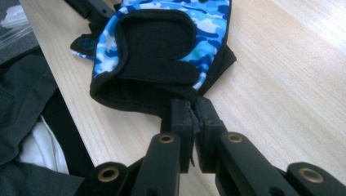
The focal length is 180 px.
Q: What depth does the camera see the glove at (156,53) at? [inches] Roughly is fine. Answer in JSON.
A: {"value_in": 4}
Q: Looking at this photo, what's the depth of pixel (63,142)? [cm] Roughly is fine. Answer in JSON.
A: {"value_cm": 21}
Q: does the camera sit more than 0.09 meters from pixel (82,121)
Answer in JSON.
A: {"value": true}
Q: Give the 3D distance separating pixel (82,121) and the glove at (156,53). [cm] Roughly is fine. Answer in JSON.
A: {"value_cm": 8}
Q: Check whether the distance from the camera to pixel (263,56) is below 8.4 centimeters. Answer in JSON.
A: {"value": false}
